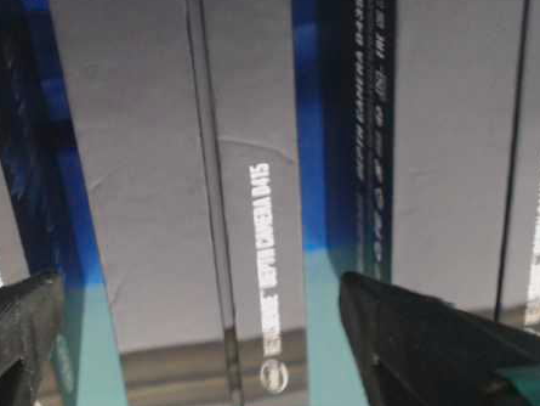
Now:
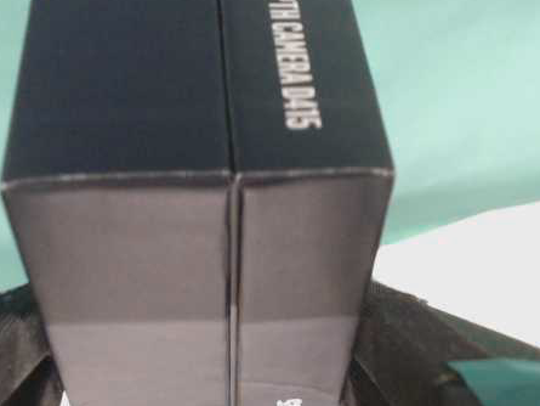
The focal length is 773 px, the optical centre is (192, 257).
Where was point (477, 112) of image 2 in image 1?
out of view
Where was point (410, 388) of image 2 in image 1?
on the gripper
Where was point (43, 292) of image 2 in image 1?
moved
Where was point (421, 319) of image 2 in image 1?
on the gripper
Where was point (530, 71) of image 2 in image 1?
out of view
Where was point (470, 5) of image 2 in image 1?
out of view
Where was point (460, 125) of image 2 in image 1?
out of view
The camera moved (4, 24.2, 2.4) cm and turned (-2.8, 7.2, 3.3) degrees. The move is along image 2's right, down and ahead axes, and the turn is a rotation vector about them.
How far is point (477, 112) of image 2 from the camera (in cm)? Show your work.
Match in image 1: out of view, so can't triangulate
Depth by eye ≈ 48.5 cm
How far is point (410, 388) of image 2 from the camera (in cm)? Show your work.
Match in image 1: it moves with the camera, so can't triangulate
Depth by eye ≈ 11.5 cm
